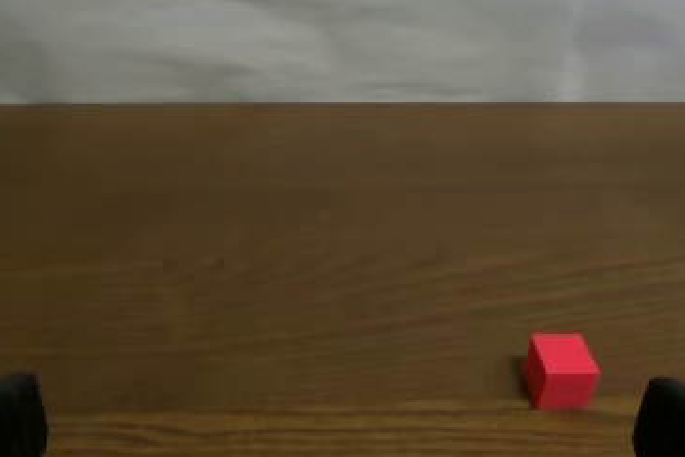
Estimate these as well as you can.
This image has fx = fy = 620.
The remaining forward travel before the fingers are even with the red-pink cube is 166 millimetres.
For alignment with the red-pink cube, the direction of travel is right.
